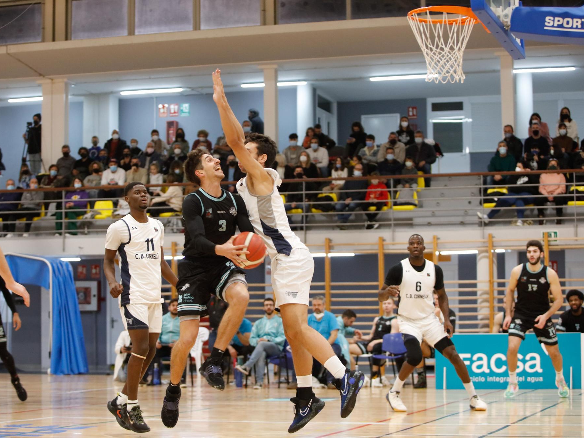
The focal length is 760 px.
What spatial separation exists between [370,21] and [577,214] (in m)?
5.78

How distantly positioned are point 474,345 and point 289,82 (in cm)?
1097

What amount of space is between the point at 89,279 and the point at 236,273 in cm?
1429

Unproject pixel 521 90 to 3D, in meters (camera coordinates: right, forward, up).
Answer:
(5.98, 20.02, 3.36)

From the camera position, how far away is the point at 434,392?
1132 cm

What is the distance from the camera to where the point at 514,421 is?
23.4 ft

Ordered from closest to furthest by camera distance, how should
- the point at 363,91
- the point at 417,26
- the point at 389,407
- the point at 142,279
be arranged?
the point at 142,279
the point at 389,407
the point at 417,26
the point at 363,91

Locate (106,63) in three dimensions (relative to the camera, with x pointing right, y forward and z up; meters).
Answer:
(-4.51, 18.49, 3.80)

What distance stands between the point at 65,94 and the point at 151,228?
45.7ft

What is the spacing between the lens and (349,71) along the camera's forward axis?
63.8 feet

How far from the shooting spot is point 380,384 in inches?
506

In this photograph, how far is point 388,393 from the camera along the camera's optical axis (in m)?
8.91

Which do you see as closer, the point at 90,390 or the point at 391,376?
the point at 90,390

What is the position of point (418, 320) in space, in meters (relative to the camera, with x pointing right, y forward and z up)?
(1.50, 9.08, -1.21)

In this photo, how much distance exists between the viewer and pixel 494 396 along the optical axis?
400 inches

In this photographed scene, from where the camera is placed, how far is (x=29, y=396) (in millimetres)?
10867

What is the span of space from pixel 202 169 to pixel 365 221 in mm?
10235

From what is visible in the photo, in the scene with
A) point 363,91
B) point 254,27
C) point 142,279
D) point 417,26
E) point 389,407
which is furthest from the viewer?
point 363,91

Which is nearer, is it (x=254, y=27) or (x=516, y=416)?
(x=516, y=416)

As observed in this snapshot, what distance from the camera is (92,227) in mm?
17618

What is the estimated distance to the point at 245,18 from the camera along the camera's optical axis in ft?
56.0

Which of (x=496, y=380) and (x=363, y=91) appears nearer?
(x=496, y=380)

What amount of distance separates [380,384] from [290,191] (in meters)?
5.84
